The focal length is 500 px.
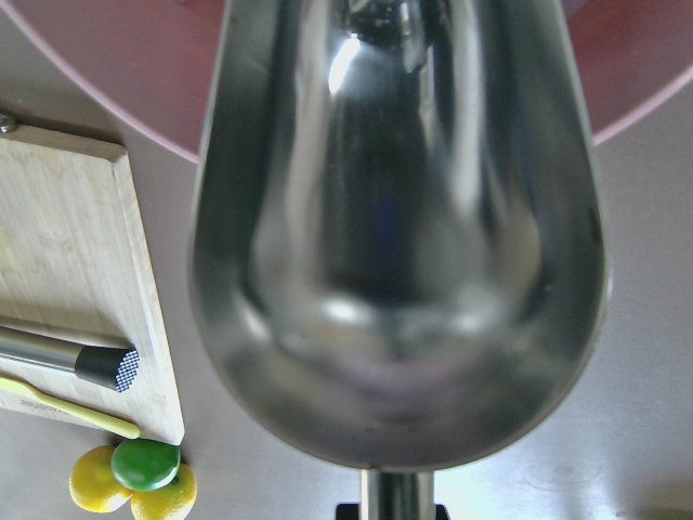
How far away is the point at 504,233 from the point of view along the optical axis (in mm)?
107

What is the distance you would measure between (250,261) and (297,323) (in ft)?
0.057

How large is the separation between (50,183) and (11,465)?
54.7 cm

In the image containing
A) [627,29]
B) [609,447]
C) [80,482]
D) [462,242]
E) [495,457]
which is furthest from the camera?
[80,482]

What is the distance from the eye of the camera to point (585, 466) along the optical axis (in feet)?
1.401

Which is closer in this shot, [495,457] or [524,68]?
[524,68]

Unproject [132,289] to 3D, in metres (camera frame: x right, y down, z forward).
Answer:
(-0.143, 0.021, 0.332)

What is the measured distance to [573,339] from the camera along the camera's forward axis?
11.2 centimetres

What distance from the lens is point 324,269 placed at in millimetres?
107

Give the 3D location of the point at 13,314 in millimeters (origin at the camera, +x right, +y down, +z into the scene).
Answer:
(-250, 42, 373)

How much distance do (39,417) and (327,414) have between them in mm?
550

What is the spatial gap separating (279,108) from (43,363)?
0.344 metres

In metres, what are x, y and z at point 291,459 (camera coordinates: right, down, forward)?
(-0.056, 0.202, 0.503)

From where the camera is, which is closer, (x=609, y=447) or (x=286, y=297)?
(x=286, y=297)

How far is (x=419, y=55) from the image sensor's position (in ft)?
0.356

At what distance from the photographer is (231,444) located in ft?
1.642

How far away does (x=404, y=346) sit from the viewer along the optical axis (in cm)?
10.4

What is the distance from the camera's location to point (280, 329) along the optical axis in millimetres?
110

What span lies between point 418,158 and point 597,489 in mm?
463

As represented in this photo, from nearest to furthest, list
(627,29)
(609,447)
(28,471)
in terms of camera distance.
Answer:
(627,29) → (609,447) → (28,471)

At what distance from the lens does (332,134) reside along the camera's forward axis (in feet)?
0.358

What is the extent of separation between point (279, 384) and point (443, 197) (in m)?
0.053

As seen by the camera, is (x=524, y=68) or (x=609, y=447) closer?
(x=524, y=68)
